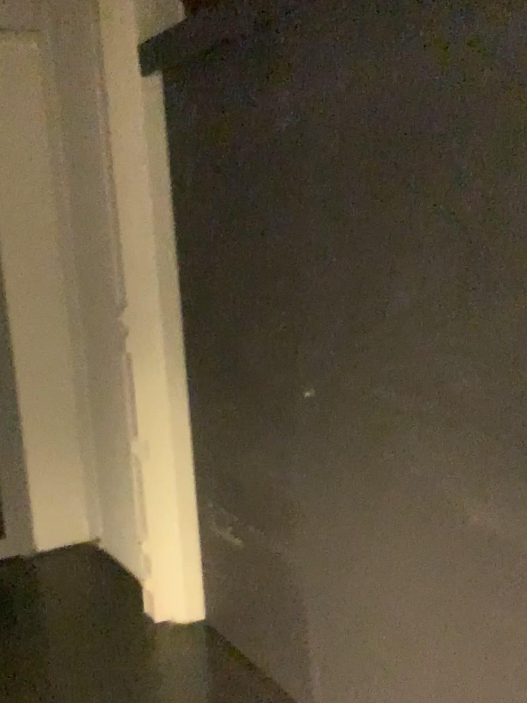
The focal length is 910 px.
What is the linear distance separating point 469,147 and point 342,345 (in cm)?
66

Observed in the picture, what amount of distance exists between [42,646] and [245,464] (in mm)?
1089

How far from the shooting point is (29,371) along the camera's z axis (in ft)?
13.6

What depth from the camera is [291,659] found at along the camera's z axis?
283cm

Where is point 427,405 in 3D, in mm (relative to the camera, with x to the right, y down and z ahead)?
(360, 119, 2016)

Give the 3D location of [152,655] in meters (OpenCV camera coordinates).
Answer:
(-0.40, 1.08, 3.18)

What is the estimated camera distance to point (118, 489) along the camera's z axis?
4.00 meters

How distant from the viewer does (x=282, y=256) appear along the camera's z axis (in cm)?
254

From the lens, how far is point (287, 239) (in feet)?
8.20

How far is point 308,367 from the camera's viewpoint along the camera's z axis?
2.49 metres

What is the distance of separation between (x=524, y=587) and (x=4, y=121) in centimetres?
315

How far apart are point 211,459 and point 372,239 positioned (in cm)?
132

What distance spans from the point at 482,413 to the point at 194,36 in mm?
1552

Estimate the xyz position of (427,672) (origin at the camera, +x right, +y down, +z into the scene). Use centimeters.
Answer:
(39, 76, 213)

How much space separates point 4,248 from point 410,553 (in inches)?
104

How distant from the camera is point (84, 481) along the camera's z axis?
14.1ft

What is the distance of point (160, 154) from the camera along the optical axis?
3.24m

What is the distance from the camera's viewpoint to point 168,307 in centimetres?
322
